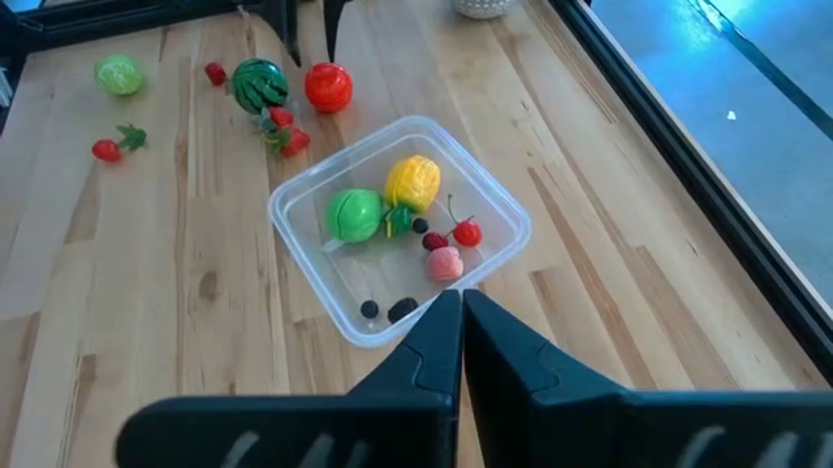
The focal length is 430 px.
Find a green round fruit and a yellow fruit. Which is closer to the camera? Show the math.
Green round fruit: at (258, 79), depth ≈ 45.2 cm
Yellow fruit: at (411, 186), depth ≈ 39.1 cm
Compare the depths: 39.1 < 45.2
Closer to the camera: yellow fruit
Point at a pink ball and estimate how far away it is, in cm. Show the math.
Pixel: (444, 259)
Endpoints: (427, 263), (462, 263)
Size in pixels = 462 - 427 = 35 px
Real size ≈ 3.1 cm
Distance from the camera = focal length * real size / size in pixels = 430 * 3.1 / 35 = 38.1 cm
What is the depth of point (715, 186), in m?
0.40
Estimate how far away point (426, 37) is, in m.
0.55
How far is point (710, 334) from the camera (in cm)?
35.3
